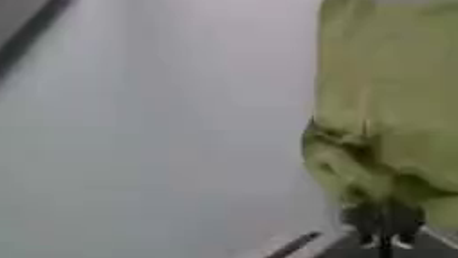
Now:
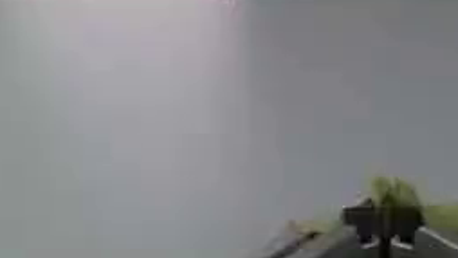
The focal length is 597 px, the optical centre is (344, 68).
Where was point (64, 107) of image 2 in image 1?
[170, 27]
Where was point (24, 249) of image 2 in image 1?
[125, 113]
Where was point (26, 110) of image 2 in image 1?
[142, 28]
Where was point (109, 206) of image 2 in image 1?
[190, 91]
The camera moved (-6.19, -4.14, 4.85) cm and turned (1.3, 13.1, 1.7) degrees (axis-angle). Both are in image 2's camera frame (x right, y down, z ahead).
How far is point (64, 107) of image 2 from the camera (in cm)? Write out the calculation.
Match in image 1: (170, 27)
Lens distortion: small
Without the rotation = (170, 27) rotated by (-1.3, -13.1, -1.7) degrees = (8, 45)
Shift in y = 45 − 107 = -62 px
Pixels from centre = 45 − 68 = -23 px
Depth = (focal length × move down − pixels from centre × move ahead) ÷ shift = (597 × (-4.14) − (-23) × 4.85) ÷ (-62) = (-2471.58 − (-111.55)) ÷ (-62) = -2360.03 ÷ (-62) = 38.1 cm
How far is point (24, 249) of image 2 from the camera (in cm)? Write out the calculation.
Match in image 1: (125, 113)
Lens distortion: small
Without the rotation = (125, 113) rotated by (-1.3, -13.1, -1.7) degrees = (-46, 143)
Shift in y = 143 − 249 = -106 px
Pixels from centre = 143 − 68 = 75 px
Depth = (focal length × move down − pixels from centre × move ahead) ÷ shift = (597 × (-4.14) − 75 × 4.85) ÷ (-106) = (-2471.58 − 363.75) ÷ (-106) = -2835.33 ÷ (-106) = 26.7 cm
